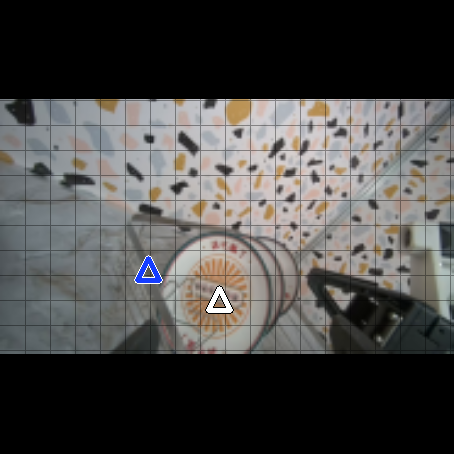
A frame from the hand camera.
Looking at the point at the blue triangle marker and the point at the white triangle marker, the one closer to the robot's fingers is the point at the blue triangle marker.
